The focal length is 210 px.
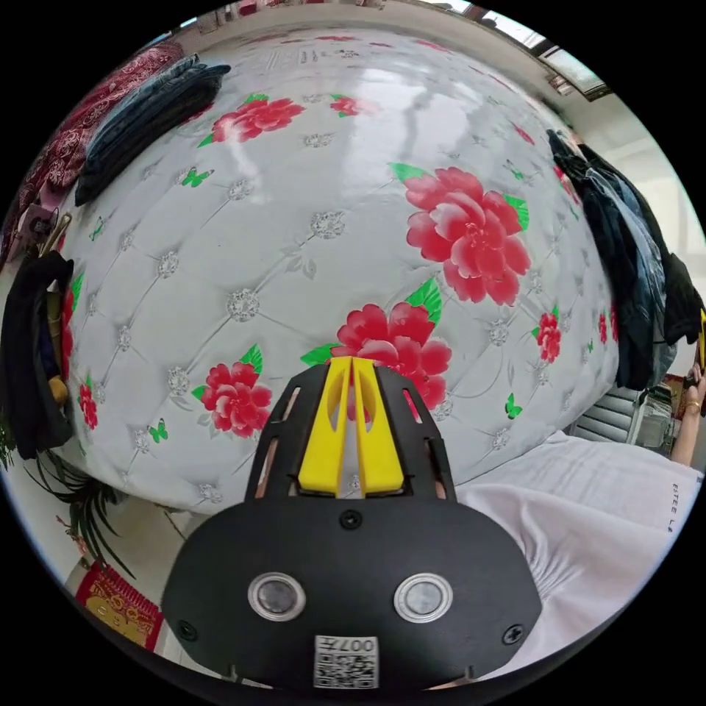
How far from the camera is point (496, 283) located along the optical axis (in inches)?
11.18

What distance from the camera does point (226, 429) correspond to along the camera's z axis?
0.855 ft

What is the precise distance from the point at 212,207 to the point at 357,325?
12.00 inches

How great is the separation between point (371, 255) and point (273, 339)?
0.565 feet

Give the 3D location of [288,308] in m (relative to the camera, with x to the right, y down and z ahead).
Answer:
(-0.090, -0.067, 0.255)

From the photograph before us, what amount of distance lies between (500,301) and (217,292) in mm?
438

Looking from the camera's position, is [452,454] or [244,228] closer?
[244,228]

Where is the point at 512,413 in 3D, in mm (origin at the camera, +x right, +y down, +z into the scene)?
(290, 101, 315)

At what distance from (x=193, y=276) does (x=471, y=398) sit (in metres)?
0.468

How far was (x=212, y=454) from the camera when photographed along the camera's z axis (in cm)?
26.0

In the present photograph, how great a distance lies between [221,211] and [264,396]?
291 millimetres

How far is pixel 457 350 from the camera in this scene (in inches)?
11.25

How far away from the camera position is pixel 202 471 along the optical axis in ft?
0.847

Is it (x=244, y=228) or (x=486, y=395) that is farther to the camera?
(x=486, y=395)

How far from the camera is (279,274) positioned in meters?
0.249

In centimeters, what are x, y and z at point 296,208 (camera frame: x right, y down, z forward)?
(-8.7, -21.5, 23.9)

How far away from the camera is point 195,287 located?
0.235 meters

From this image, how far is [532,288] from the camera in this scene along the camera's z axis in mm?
296

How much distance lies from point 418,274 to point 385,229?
0.080 metres

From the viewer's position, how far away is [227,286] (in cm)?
24.2
